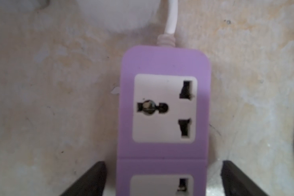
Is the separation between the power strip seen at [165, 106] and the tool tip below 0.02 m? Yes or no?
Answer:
no
